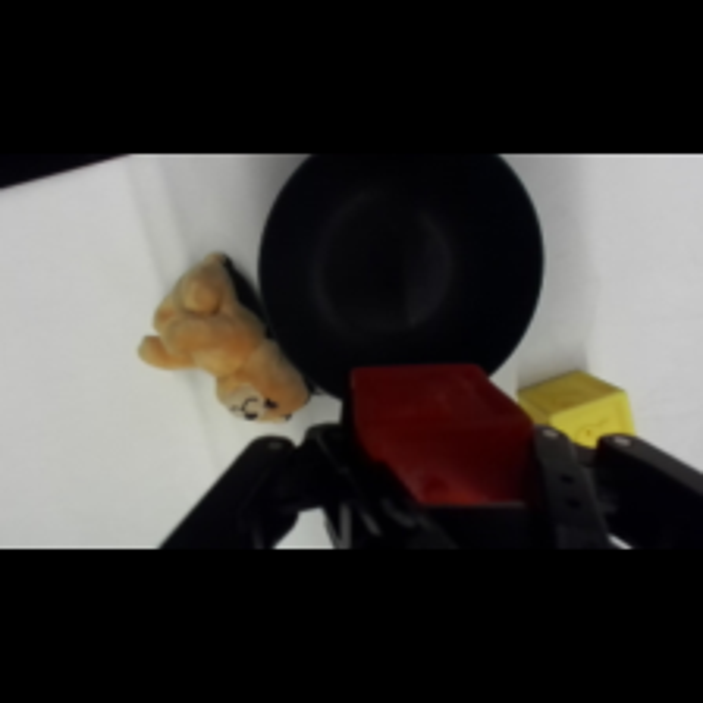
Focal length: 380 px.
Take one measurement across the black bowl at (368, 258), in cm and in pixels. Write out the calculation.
Real size ≈ 17.6 cm
Edges: (262, 276), (541, 276)
Size in the image = 541 − 262 = 279 px
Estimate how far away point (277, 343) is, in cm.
24.9
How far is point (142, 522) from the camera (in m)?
0.339
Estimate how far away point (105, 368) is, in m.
0.308
